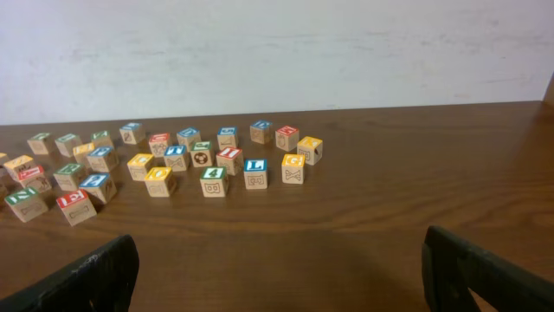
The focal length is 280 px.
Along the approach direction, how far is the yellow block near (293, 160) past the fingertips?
11.2 in
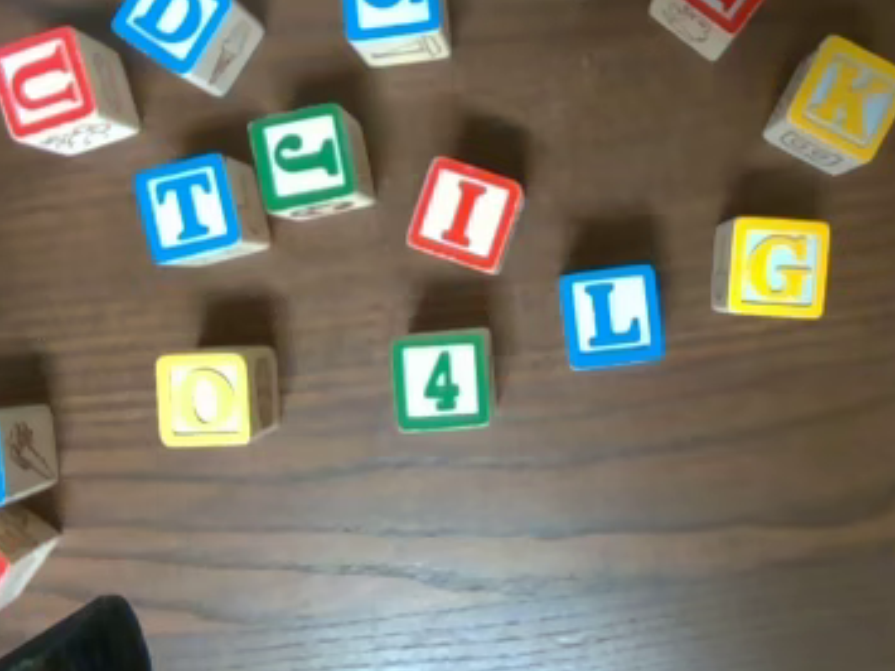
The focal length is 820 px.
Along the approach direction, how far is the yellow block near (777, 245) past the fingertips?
6.9 in
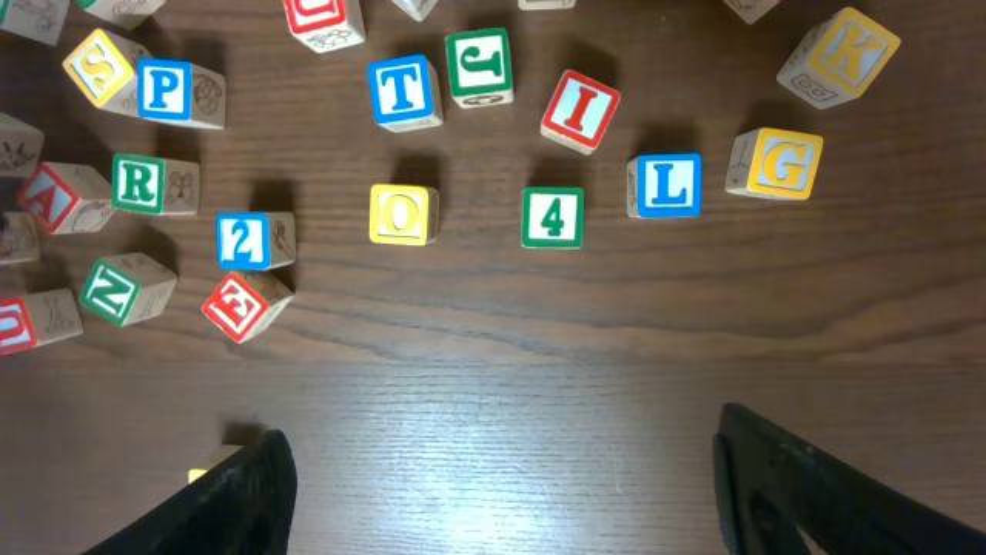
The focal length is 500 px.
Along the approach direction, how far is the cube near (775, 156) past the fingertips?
6.6 in
